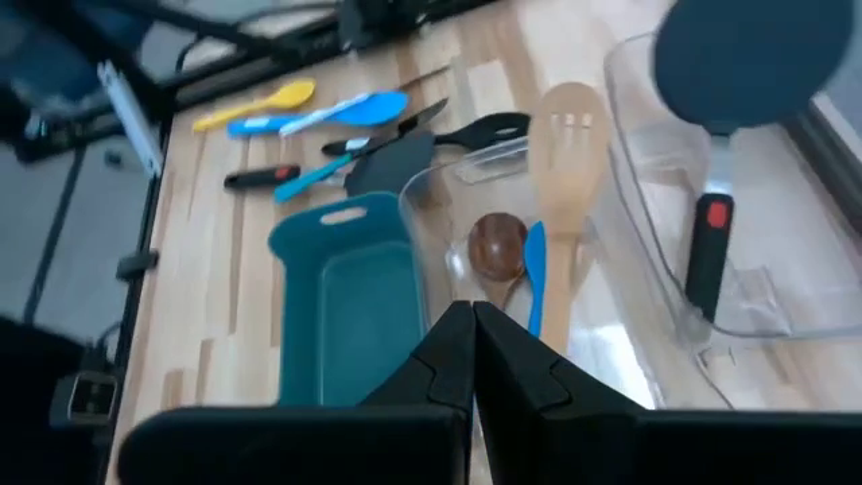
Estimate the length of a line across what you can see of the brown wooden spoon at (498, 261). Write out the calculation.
Physical span ≈ 4.8 cm
Endpoints: (471, 260), (523, 262)
Span in the image = √((523 − 471)² + (262 − 260)²) = 52 px
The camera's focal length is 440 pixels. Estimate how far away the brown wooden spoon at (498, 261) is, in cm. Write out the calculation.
Depth = focal length × physical span ÷ span in the image = 440 × 4.8 ÷ 52 = 40.6 cm
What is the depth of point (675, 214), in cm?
39.6
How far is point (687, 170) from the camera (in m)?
0.41
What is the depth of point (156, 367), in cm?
47.8
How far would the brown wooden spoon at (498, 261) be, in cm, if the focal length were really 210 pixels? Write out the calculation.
Depth = focal length × physical span ÷ span in the image = 210 × 4.8 ÷ 52 = 19.4 cm
